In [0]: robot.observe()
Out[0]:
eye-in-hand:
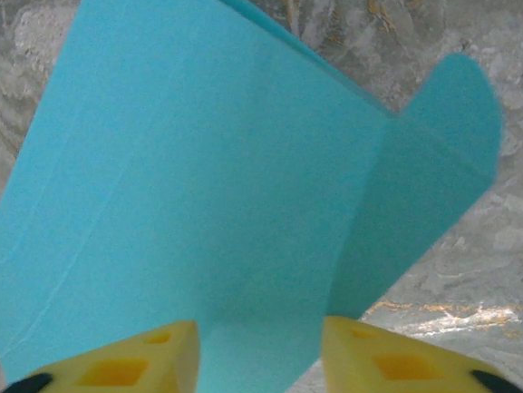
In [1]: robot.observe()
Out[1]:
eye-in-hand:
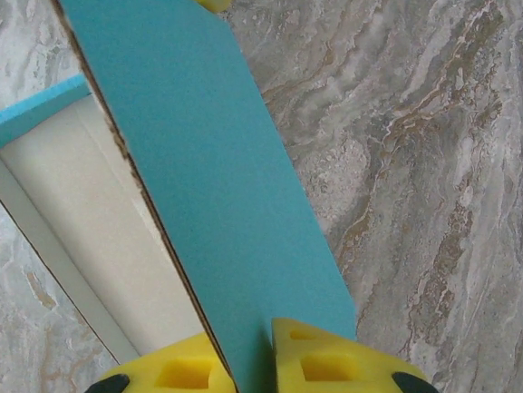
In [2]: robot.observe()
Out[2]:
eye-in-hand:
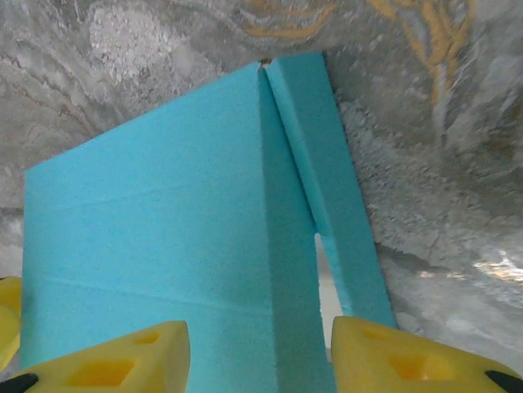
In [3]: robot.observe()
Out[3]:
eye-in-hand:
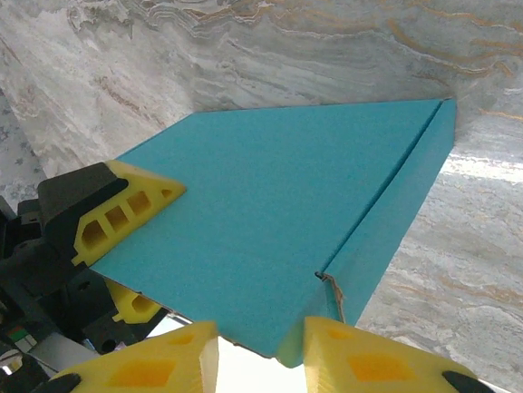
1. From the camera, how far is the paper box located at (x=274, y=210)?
138 mm
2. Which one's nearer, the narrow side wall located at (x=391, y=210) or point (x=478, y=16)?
the narrow side wall located at (x=391, y=210)
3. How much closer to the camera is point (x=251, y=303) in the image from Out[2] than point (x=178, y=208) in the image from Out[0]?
27 mm
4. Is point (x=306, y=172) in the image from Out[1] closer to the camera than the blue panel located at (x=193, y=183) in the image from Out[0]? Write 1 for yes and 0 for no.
0
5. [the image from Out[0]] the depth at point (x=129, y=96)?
130 mm
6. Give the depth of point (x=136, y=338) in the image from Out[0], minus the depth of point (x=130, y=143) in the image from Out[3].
-313 mm
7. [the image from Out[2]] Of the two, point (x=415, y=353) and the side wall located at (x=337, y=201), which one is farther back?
the side wall located at (x=337, y=201)
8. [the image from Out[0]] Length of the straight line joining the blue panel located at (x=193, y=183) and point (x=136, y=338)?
56 mm
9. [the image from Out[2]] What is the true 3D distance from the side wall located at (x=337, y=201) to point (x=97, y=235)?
103 mm
